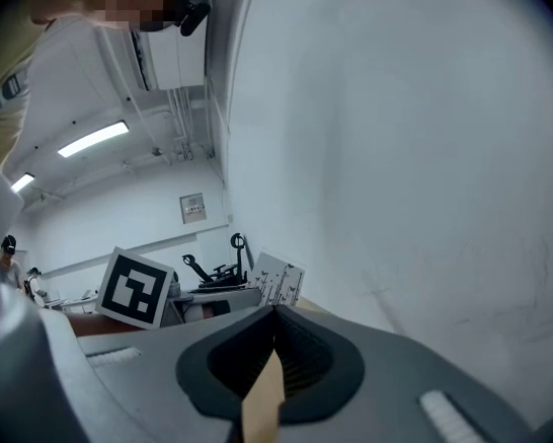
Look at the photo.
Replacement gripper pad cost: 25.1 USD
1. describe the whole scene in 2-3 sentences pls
A tilted wide-angle view inside a white-walled room with bright ceiling lights and exposed pipes. A dark gripper part with a tan tip sits at the bottom, with a black-and-white square marker behind it to the left. A plain pale wall or panel fills most of the right side, and people are partly visible at the far left edge.
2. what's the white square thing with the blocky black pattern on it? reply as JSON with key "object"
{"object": "fiducial marker"}
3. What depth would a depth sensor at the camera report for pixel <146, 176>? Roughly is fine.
2339 mm.
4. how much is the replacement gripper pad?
25.1 USD
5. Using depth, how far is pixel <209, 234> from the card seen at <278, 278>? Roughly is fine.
2652 mm.
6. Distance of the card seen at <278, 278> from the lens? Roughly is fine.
244 mm.
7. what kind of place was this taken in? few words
indoor room, like a lab or workshop
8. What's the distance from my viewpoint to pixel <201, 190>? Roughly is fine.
2652 mm.
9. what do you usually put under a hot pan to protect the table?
a trivet
